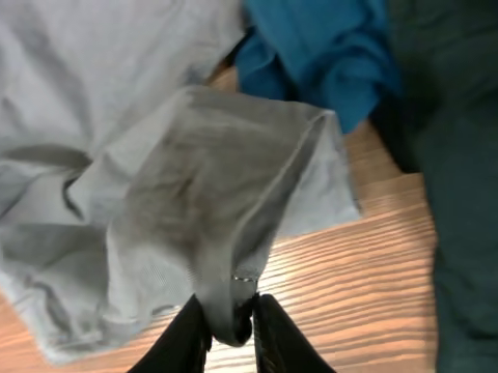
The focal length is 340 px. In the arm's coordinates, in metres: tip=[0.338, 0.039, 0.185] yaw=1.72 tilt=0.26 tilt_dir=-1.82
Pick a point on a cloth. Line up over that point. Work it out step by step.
Cloth: pixel (480, 118)
Spot straight below the gripper: (290, 152)
Error right in the image ≈ 0.115 m
Error up in the image ≈ 0.037 m
Image right, in the arm's axes = (cos(yaw), sin(yaw)) = (cos(1.72), sin(1.72)) = (-0.149, 0.989)
Image up, in the arm's axes = (-sin(yaw), cos(yaw)) = (-0.989, -0.149)
Move = error right × image right + error up × image up = 0.115 × (-0.149, 0.989) + 0.037 × (-0.989, -0.149) = (-0.054, 0.108) m
New position = tip + move = (0.338, 0.039) + (-0.054, 0.108) = (0.284, 0.147) m
Length of the move = √((-0.054)² + 0.108²) = 0.121 m
Lined up to begin with (within 0.02 m)? 0.121 ≥ 0.02, so no
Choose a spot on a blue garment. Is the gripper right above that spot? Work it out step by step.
Blue garment: pixel (312, 56)
Spot straight below the gripper: (290, 152)
Error right in the image ≈ 0.013 m
Error up in the image ≈ 0.073 m
Image right, in the arm's axes = (cos(yaw), sin(yaw)) = (cos(1.72), sin(1.72)) = (-0.149, 0.989)
Image up, in the arm's axes = (-sin(yaw), cos(yaw)) = (-0.989, -0.149)
Move = error right × image right + error up × image up = 0.013 × (-0.149, 0.989) + 0.073 × (-0.989, -0.149) = (-0.074, 0.002) m
New position = tip + move = (0.338, 0.039) + (-0.074, 0.002) = (0.264, 0.041) m
Length of the move = √((-0.074)² + 0.002²) = 0.074 m
Lined up (within 0.02 m)? 0.074 ≥ 0.02, so no
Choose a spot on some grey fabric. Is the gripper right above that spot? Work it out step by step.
Grey fabric: pixel (88, 161)
Spot straight below the gripper: (290, 152)
Error right in the image ≈ -0.196 m
Error up in the image ≈ -0.021 m
Image right, in the arm's axes = (cos(yaw), sin(yaw)) = (cos(1.72), sin(1.72)) = (-0.149, 0.989)
Image up, in the arm's axes = (-sin(yaw), cos(yaw)) = (-0.989, -0.149)
Move = error right × image right + error up × image up = -0.196 × (-0.149, 0.989) + (-0.021) × (-0.989, -0.149) = (0.050, -0.191) m
New position = tip + move = (0.338, 0.039) + (0.050, -0.191) = (0.388, -0.152) m
Length of the move = √(0.050² + (-0.191)²) = 0.197 m
Lined up (within 0.02 m)? 0.197 ≥ 0.02, so no
